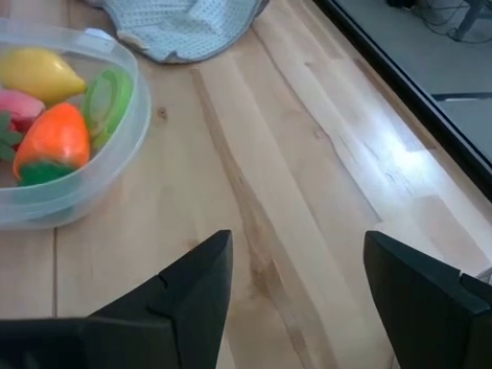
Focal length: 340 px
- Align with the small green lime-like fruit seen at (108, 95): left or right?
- Left for the small green lime-like fruit seen at (108, 95).
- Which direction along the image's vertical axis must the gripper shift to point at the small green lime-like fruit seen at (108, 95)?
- Shift up, then it points at the small green lime-like fruit seen at (108, 95).
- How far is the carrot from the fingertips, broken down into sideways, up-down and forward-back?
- 145 mm left, 9 mm up and 107 mm forward.
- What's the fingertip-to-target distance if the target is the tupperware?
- About 145 mm straight-line.
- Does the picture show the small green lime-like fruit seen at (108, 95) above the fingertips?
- Yes.
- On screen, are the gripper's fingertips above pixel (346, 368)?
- Yes.
